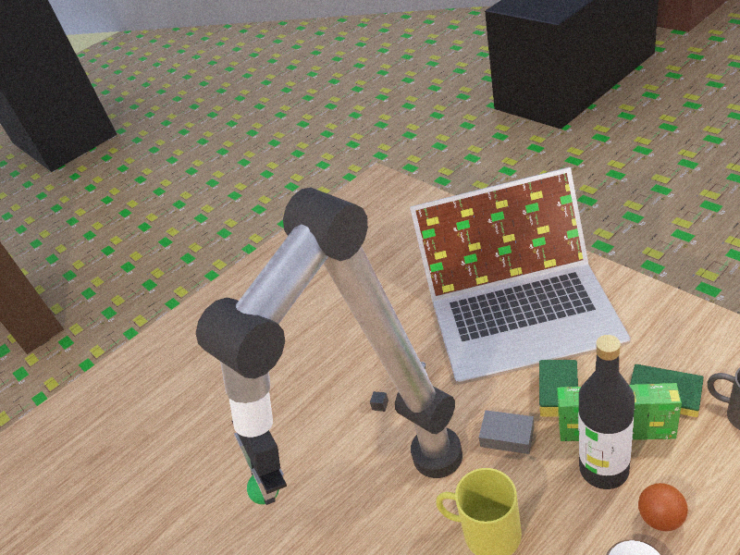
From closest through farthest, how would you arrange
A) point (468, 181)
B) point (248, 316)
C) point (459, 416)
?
point (248, 316)
point (459, 416)
point (468, 181)

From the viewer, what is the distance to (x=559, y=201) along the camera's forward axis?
4.645 feet

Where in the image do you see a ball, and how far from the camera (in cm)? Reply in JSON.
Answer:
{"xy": [662, 507], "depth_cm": 99.4}

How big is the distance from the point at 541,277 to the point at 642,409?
0.414m

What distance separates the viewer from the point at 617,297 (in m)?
1.377

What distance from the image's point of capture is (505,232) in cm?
142.7

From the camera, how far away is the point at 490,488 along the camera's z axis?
1.071 m

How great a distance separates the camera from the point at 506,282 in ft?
4.754

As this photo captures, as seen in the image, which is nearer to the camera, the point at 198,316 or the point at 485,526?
the point at 485,526

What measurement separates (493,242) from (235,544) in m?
0.746

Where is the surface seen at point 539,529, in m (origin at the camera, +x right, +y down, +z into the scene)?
(0.258, 0.383, 1.071)

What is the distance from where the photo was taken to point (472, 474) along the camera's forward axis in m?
1.041

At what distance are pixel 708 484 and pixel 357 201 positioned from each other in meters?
1.035

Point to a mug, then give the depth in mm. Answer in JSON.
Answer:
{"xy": [732, 400], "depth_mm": 1109}

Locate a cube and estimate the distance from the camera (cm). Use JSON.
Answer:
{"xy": [378, 400], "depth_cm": 128.0}

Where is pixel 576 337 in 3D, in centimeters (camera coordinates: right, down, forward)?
(38.5, 11.1, 131.0)

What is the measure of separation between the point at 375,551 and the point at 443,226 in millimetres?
638

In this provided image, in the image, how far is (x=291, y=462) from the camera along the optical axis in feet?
4.104

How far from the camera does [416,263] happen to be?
1570mm
